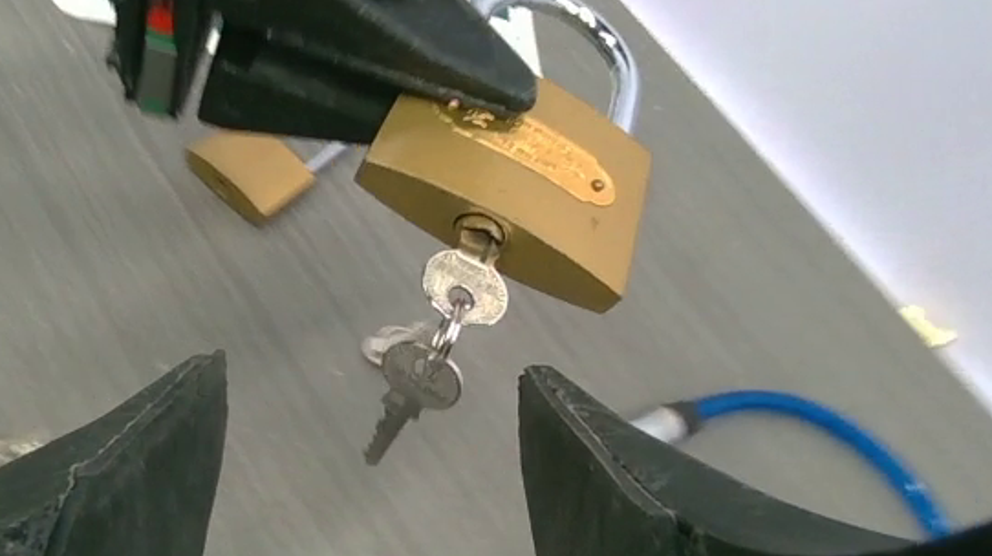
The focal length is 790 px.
**Question:** is the gripper right of the brass padlock near 248,165
(yes/no)
**Answer:** yes

**Question:** is the gripper right of the thin key near 458,275
(yes/no)
**Answer:** no

**Question:** How far past the fingertips, in the pointing direction, is the brass padlock near 248,165? (in centimetres)
**Answer:** 23.9

